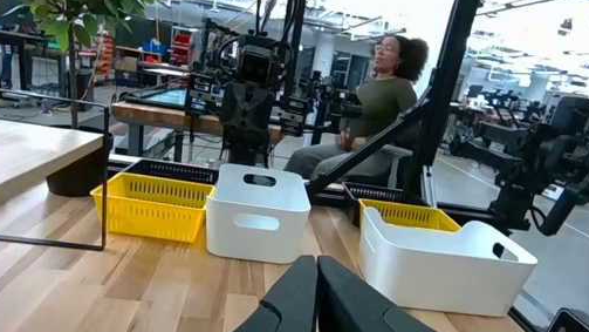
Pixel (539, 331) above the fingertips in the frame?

No

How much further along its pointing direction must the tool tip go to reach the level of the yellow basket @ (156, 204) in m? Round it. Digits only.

0.39

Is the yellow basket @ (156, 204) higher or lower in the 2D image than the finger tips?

Higher

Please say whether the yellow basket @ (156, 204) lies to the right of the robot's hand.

No

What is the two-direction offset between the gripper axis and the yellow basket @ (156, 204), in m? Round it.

left: 0.19, down: 0.11

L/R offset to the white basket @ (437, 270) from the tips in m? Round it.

right: 0.17

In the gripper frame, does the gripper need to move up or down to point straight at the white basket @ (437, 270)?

down

